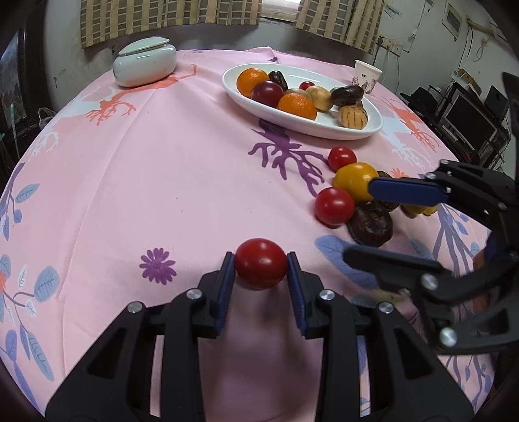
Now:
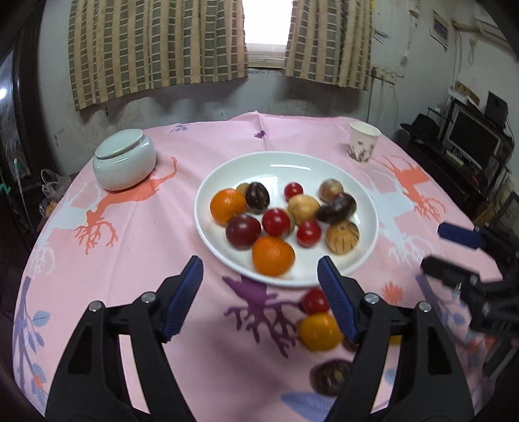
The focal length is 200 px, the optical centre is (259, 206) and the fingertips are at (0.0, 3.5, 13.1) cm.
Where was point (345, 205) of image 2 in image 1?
[357, 90]
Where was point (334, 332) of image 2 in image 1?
[371, 174]
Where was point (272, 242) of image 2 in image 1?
[298, 95]
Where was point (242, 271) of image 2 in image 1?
[270, 114]
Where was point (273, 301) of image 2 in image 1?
[296, 150]
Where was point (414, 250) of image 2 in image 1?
[413, 157]
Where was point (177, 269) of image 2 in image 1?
[203, 119]
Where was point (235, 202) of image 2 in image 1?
[262, 76]
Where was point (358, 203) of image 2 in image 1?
[364, 106]
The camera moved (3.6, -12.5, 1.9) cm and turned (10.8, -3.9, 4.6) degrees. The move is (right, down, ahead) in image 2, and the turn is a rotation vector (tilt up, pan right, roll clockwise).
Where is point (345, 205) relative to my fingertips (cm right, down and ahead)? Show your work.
Match in image 1: (357, 90)
Lens distortion: too large to triangulate
Depth by eye ≈ 21.4 cm
Right of the camera ≈ 9.8 cm
Down from the camera ≈ 0.0 cm
From the fingertips = (right, down, depth) - fingertips = (9.8, 0.0, 21.4) - (0.0, 3.5, 13.1) = (9.8, -3.5, 8.3) cm
Would closing now pinch that exact spot? no
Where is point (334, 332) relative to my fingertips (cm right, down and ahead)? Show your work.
Match in image 1: (371, 174)
Lens distortion: too large to triangulate
Depth by eye ≈ 14.0 cm
Right of the camera ≈ 6.6 cm
Down from the camera ≈ 11.1 cm
From the fingertips = (right, down, depth) - fingertips = (6.6, 11.1, 14.0) - (0.0, 3.5, 13.1) = (6.6, 7.6, 0.9) cm
Would closing now pinch that exact spot? no
